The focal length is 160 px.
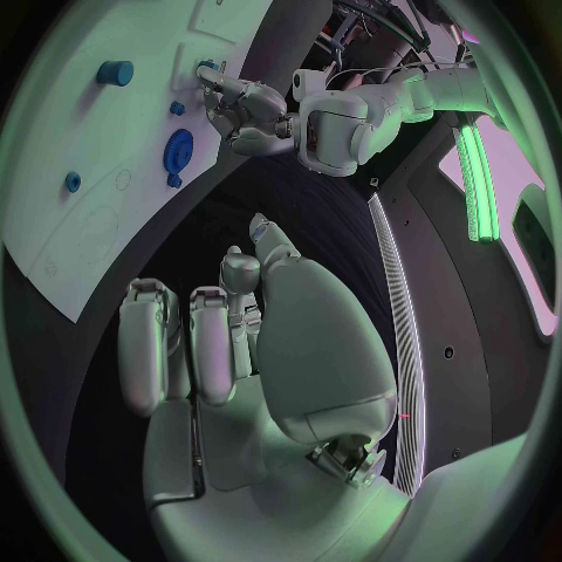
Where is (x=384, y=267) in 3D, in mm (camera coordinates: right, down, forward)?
(1285, -130, 1624)

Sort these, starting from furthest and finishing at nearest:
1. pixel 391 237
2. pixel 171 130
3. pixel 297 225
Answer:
pixel 391 237, pixel 297 225, pixel 171 130

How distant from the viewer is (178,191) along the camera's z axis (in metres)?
0.260

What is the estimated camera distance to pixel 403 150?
1.964 meters

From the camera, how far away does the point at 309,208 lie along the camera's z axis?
1.165m

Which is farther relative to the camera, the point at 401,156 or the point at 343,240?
the point at 401,156

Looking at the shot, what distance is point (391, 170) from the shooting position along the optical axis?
7.185 feet

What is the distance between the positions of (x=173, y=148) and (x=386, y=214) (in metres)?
2.643

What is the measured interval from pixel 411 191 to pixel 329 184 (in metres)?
1.345

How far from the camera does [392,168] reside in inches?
85.38

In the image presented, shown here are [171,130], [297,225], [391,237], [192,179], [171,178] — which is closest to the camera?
[171,130]

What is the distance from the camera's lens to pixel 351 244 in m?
1.331

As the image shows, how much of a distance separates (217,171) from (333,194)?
1.555 meters

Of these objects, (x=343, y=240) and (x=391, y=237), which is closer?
(x=343, y=240)

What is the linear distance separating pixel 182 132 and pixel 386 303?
65.77 inches

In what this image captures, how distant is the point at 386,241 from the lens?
69.60 inches

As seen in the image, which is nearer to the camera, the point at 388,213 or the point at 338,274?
the point at 338,274

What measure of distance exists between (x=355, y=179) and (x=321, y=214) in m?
1.804

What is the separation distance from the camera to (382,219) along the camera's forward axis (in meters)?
2.027

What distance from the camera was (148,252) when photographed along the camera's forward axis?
0.856 feet

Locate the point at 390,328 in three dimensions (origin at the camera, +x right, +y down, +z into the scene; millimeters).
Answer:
(995, 331, 1150)

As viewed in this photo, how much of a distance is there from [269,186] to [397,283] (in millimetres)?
1470

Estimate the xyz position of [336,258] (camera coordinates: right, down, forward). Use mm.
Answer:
(433, -133, 1088)
